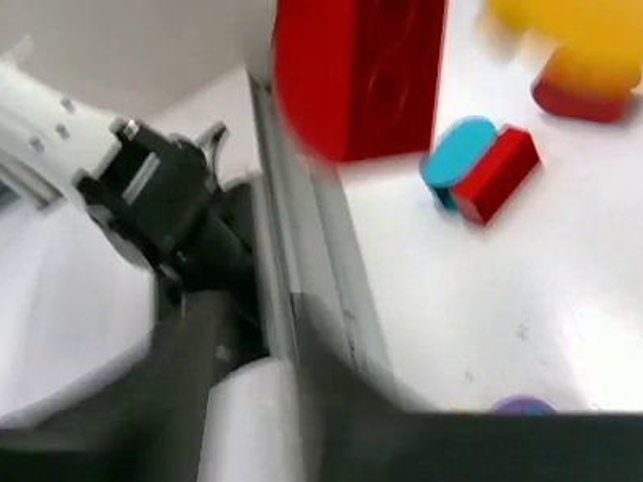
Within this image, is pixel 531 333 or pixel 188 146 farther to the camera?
pixel 188 146

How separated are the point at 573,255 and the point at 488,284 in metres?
0.05

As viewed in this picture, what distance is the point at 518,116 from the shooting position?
18.88 inches

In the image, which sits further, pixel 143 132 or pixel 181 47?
pixel 181 47

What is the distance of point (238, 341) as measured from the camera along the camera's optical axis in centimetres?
47.8

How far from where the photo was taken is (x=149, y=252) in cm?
43.8

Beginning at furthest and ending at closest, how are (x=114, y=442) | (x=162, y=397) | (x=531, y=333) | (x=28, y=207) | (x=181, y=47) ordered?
(x=28, y=207) > (x=181, y=47) > (x=531, y=333) > (x=162, y=397) > (x=114, y=442)

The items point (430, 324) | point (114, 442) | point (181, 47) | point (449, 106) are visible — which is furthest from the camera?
point (181, 47)

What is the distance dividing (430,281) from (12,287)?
51.9cm

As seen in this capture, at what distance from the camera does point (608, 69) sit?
8.5cm

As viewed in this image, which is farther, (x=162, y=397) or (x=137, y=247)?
(x=137, y=247)

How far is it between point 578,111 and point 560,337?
0.17m

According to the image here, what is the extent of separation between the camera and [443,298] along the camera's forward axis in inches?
16.51

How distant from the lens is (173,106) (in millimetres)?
749

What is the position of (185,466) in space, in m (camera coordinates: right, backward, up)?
(-0.023, -0.104, -0.038)

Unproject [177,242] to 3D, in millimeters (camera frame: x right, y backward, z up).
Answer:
(-103, -444, -1)

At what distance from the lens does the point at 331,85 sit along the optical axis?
0.363 feet

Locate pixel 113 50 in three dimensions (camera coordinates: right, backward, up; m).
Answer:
(-0.235, -0.689, 0.215)

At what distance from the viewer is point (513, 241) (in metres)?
0.42

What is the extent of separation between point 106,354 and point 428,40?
51.4 cm

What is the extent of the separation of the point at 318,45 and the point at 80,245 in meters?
0.64

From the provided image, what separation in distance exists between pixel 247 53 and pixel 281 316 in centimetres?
36.4

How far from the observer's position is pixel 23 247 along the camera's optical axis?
756 mm
